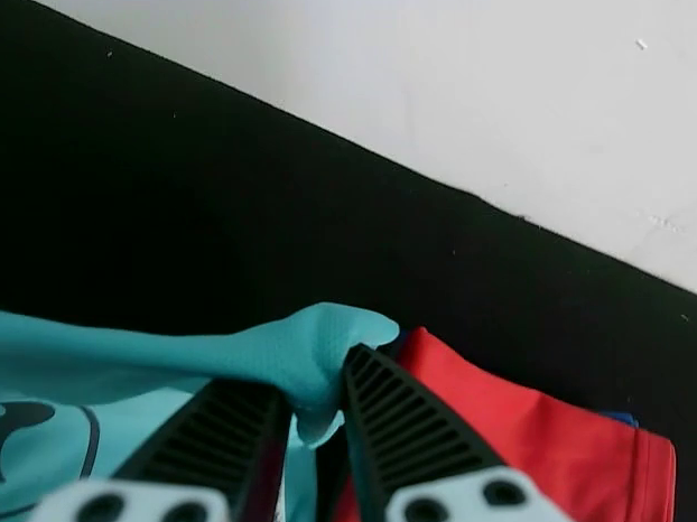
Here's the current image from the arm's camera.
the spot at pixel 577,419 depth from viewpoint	28cm
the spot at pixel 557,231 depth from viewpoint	40cm
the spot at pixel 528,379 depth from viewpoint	34cm
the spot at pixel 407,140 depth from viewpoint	40cm
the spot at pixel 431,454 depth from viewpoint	9cm
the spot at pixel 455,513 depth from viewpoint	7cm
